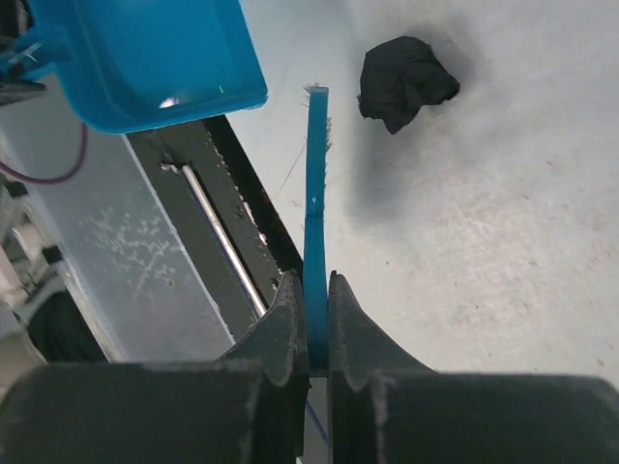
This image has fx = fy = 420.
Q1. Of the point at <35, 333> and the point at <123, 345>, which has the smaller depth?
A1. The point at <123, 345>

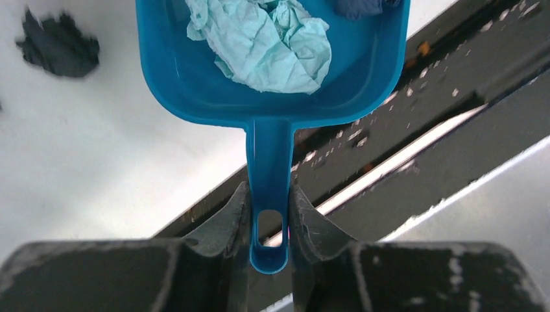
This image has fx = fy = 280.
Q2. Of the point at <470, 118> and the point at <353, 227>, which has the smaller depth?
A2. The point at <470, 118>

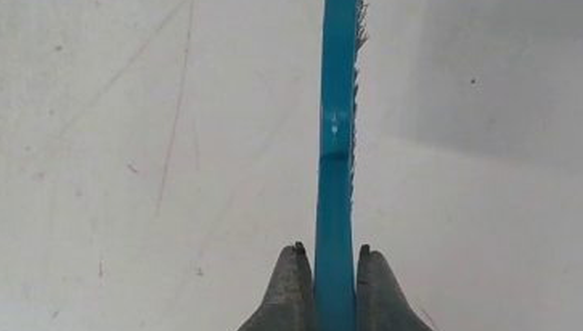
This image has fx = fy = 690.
Q3. Of the point at <130, 68> and the point at <564, 298>, which has the smaller depth?
A3. The point at <564, 298>

